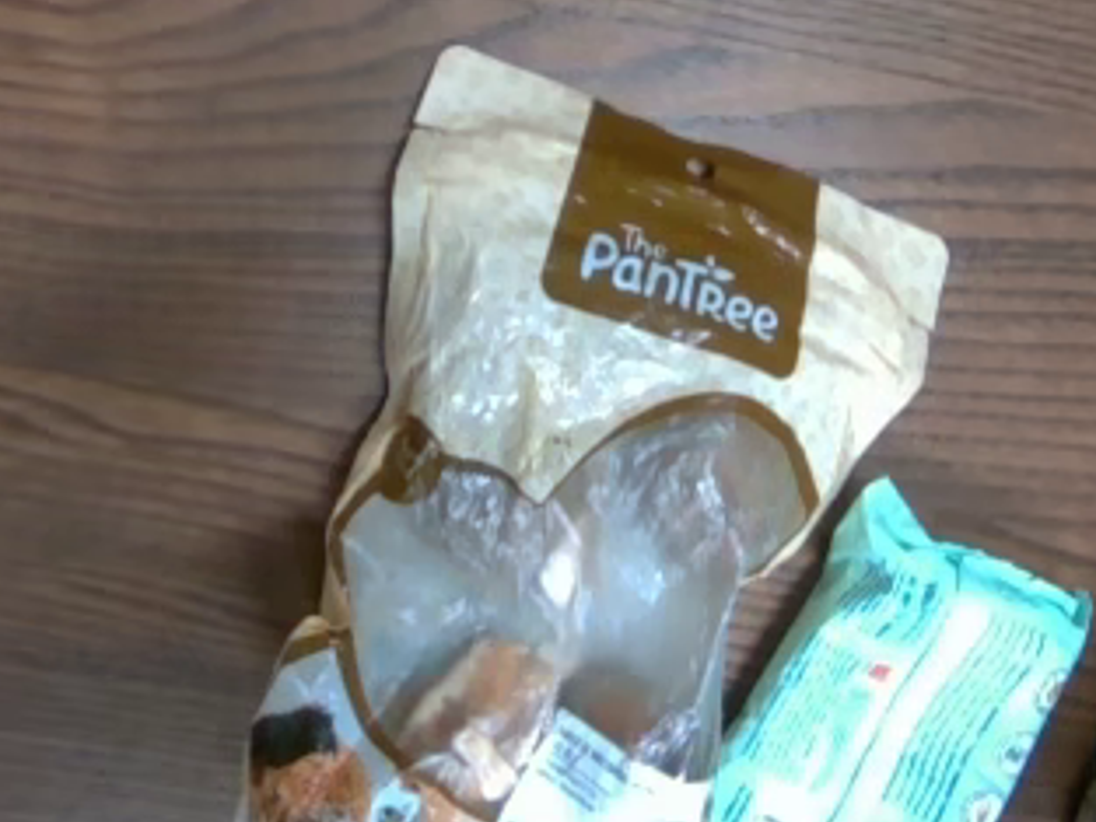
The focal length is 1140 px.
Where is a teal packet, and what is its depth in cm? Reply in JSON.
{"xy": [891, 722], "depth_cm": 30.3}
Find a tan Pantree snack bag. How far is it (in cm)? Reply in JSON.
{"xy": [663, 309], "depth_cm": 28.5}
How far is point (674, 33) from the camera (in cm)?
31.9
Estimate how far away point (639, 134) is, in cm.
31.0
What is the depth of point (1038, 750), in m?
0.333
